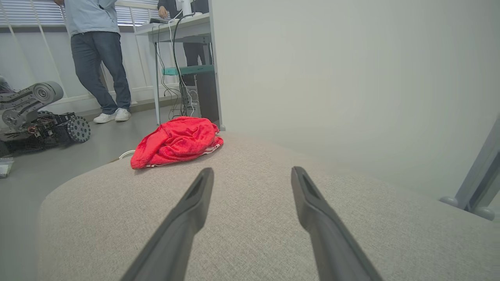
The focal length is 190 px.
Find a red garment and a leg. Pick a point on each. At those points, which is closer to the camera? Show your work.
Red garment: at (183, 139), depth ≈ 39.9 cm
Leg: at (86, 57), depth ≈ 153.7 cm
Depths: 39.9 < 153.7
Closer: red garment
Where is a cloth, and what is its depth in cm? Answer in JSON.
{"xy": [91, 14], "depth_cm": 138.5}
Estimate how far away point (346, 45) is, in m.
0.544
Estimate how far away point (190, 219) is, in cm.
7.6
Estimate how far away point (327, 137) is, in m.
0.675
